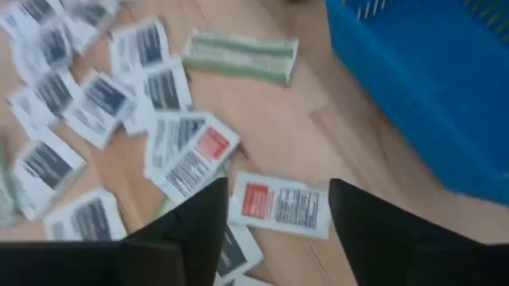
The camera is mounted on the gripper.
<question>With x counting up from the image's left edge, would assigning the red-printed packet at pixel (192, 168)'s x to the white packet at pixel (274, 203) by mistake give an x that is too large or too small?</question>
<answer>too small</answer>
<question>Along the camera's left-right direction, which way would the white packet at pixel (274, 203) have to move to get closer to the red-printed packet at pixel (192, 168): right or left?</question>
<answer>left</answer>
